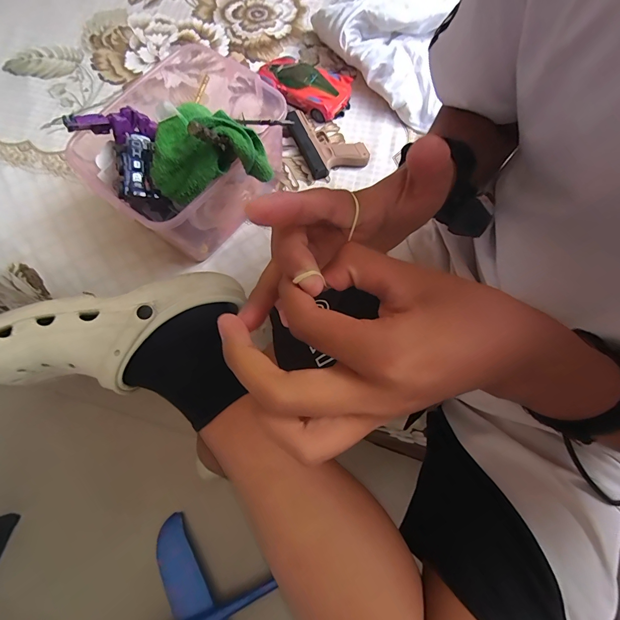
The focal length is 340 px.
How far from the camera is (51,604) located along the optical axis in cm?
75.3

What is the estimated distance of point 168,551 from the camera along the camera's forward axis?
0.808 m

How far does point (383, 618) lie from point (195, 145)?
1.640 ft

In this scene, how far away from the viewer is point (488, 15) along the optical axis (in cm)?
26.1

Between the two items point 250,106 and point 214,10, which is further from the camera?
point 214,10

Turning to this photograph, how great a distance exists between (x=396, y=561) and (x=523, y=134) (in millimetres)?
405

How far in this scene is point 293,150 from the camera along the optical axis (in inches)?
24.07

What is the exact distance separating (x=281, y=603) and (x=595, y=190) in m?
1.101

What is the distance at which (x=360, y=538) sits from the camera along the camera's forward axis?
0.324 meters

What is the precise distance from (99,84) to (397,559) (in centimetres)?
90.8

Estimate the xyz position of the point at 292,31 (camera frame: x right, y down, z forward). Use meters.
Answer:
(-0.037, -0.571, 0.701)

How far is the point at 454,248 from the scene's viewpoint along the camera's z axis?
1.288 ft

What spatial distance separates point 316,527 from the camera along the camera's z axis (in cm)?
32.1

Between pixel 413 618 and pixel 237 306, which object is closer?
pixel 413 618

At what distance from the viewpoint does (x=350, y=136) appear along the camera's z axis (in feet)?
2.033

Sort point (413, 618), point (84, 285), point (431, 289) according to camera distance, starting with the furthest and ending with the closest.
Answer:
point (84, 285) > point (413, 618) > point (431, 289)

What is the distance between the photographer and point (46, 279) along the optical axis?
0.548 meters

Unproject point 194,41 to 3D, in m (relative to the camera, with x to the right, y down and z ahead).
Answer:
(-0.239, -0.554, 0.705)

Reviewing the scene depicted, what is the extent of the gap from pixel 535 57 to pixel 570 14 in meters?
0.038

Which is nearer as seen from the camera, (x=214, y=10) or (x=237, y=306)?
(x=237, y=306)

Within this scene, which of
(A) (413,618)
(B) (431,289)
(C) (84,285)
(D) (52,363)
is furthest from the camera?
(C) (84,285)

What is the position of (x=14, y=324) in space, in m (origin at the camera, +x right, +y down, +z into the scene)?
(-0.297, 0.014, 0.344)

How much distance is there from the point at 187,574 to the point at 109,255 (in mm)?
740
